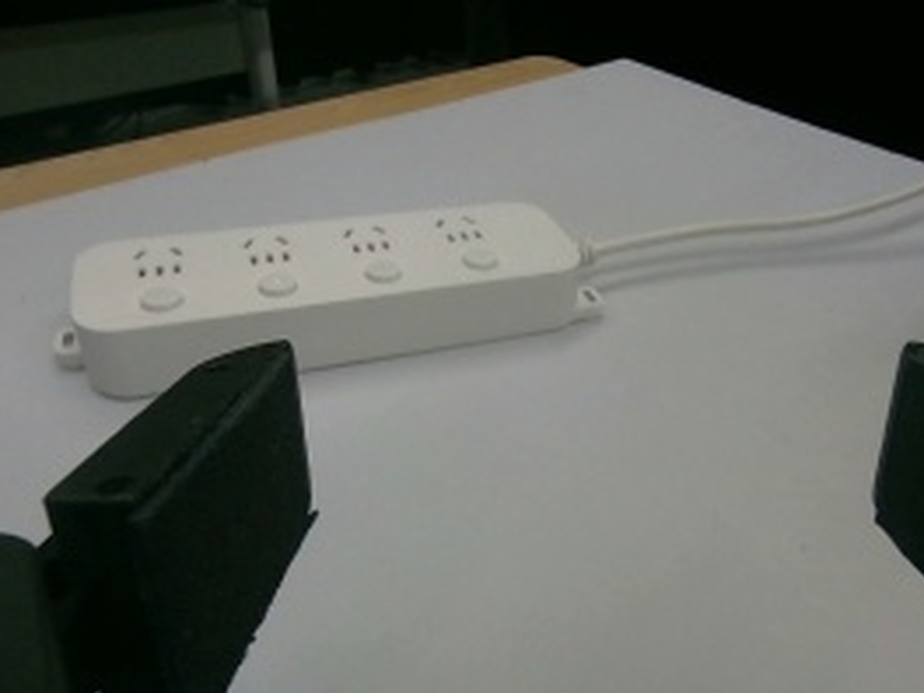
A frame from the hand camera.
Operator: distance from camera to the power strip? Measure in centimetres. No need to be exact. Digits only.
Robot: 30
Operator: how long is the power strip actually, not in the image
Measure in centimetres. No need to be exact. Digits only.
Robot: 20
